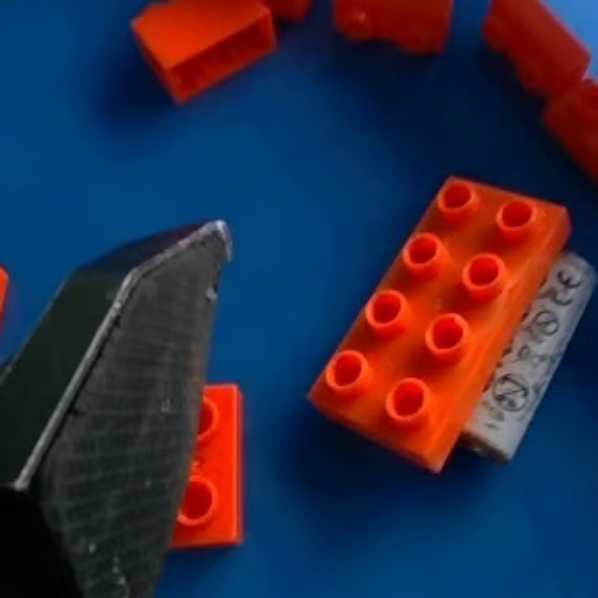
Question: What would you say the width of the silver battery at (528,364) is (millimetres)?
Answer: I'd put it at 10mm.

